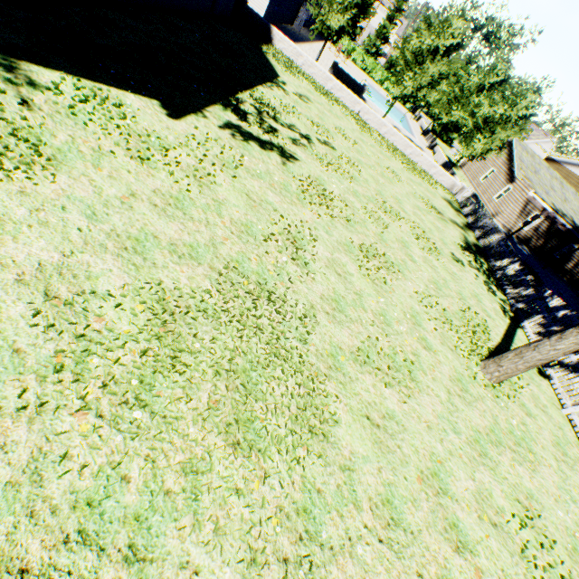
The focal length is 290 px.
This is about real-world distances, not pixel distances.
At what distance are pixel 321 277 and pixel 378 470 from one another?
3971 millimetres

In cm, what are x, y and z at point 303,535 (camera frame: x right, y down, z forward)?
(17, 299, 353)

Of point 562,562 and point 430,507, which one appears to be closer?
point 430,507

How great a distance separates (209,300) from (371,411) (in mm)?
3505

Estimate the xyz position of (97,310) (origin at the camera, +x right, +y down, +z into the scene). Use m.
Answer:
(-2.51, 0.28, 3.78)

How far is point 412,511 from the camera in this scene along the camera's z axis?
4.51 m

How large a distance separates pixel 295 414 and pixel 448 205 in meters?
20.2

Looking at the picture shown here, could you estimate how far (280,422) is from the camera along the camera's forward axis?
423 cm

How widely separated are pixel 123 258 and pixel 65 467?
2.75 meters

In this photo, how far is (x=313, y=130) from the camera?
526 inches

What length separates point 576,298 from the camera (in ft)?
84.6

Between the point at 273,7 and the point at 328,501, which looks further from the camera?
the point at 273,7

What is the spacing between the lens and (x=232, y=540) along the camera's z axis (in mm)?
3141

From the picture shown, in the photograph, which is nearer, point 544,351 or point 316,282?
point 316,282

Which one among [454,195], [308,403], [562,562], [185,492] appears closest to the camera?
[185,492]

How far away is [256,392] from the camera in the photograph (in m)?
4.29

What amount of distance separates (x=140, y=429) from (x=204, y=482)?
3.10ft

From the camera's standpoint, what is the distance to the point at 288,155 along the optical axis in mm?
10125

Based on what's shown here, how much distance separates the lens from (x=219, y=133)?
27.5 feet

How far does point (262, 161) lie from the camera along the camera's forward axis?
28.9 ft

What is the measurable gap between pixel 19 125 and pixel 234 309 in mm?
4718

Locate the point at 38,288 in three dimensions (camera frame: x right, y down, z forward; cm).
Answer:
(-309, -2, 357)

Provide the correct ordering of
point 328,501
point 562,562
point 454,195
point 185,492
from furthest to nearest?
point 454,195
point 562,562
point 328,501
point 185,492
